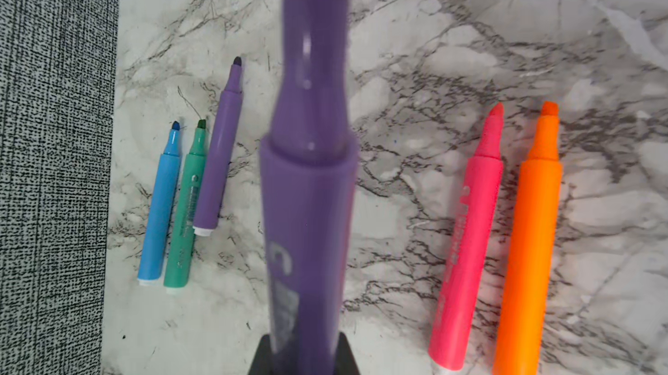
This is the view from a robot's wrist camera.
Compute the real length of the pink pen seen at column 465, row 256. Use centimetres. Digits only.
12.0

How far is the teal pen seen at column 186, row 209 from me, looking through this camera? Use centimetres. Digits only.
22.5

